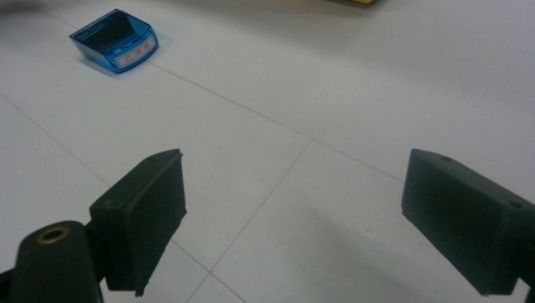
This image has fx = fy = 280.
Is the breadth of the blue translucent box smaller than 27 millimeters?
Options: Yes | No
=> No
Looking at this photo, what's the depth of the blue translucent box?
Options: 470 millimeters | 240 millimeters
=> 240 millimeters
